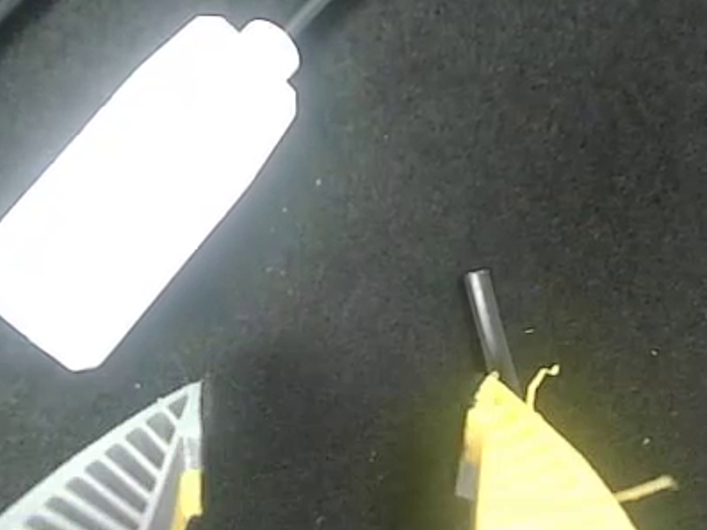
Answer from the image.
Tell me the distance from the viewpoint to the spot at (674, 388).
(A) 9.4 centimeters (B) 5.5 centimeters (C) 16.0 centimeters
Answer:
(C)
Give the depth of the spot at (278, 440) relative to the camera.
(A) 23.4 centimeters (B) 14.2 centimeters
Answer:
(B)
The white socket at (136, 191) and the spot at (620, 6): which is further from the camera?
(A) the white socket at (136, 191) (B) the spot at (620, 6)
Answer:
(B)
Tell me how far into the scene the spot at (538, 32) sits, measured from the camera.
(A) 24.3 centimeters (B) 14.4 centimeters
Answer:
(B)
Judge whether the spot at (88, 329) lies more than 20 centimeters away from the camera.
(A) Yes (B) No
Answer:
(B)
